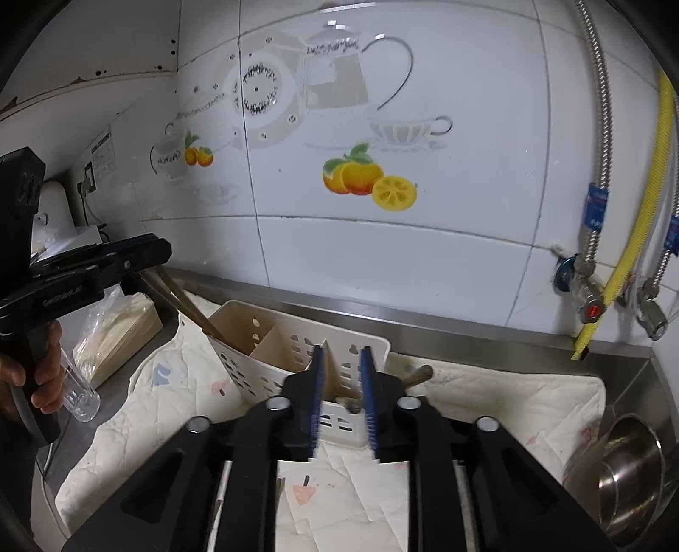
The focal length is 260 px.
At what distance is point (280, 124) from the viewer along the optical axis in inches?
9.48

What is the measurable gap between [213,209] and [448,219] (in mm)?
312

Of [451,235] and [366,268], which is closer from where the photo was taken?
[451,235]

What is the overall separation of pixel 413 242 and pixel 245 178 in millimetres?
217

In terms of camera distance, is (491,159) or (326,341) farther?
(326,341)

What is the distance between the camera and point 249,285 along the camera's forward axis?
15.19 inches

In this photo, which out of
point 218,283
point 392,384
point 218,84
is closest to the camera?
point 392,384

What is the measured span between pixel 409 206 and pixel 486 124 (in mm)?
117

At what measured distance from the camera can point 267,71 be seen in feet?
0.677

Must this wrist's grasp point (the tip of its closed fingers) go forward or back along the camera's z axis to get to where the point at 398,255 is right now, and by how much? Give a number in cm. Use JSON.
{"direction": "forward", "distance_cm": 15.2}

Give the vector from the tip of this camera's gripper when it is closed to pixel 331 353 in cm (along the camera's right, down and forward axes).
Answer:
(-0.9, 3.2, 14.0)

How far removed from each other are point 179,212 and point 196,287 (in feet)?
0.436

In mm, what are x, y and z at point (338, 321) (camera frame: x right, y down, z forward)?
(-1, 41, 329)

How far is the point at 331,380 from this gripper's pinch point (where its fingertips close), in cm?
17.9

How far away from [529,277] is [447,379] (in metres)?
0.161

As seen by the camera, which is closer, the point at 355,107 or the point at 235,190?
the point at 355,107

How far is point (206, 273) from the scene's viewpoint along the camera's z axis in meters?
0.420

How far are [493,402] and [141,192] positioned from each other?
27.10 inches

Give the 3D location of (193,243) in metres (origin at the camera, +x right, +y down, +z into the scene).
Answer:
(-0.251, -0.077, 0.395)

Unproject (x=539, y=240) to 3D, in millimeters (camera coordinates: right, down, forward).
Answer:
(207, -50, 209)

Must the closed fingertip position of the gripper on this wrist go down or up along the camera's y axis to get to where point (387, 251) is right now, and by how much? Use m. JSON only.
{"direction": "up", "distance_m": 0.078}

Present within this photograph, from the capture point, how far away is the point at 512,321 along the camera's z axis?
268 millimetres

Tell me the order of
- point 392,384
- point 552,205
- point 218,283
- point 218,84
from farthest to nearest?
point 218,283
point 218,84
point 552,205
point 392,384

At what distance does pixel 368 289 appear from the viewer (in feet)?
1.048

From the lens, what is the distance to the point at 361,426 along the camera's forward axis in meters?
0.238

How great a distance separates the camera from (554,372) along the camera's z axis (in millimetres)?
247

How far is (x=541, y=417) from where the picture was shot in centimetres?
24.6
